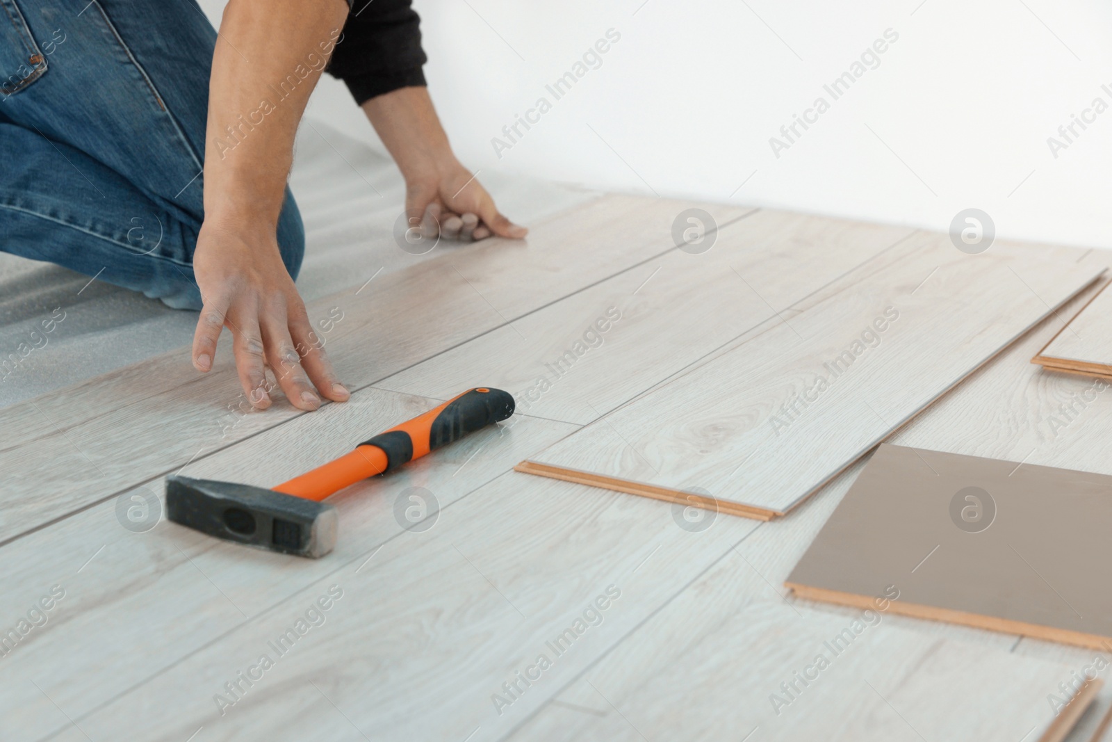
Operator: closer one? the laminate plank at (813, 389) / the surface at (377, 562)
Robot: Looks like the surface at (377, 562).
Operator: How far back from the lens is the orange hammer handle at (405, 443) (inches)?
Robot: Close to 42.4 in.
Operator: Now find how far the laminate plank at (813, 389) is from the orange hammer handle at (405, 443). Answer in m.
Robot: approx 0.337 m
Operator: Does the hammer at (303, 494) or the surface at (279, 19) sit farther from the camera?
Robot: That would be the surface at (279, 19).
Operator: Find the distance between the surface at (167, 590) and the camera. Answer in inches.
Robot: The depth is 37.7 in.
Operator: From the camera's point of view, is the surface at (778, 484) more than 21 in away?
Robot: Yes
